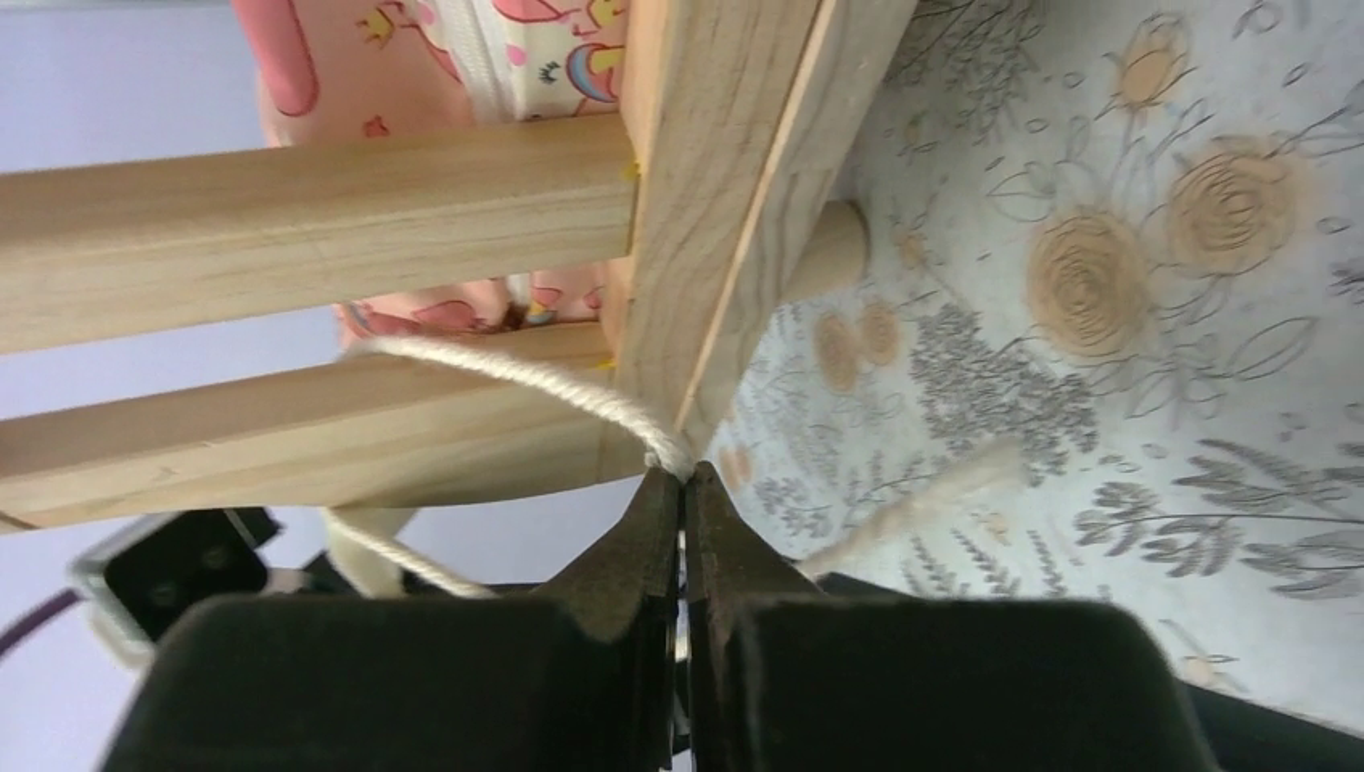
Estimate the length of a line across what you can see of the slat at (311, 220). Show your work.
True size ≈ 2.8 cm
Edges: (304, 146), (321, 305)
Apparent size = √((321 − 304)² + (305 − 146)²) = 160 px
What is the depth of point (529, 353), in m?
0.18
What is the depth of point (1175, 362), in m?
0.17
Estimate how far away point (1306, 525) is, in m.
0.15
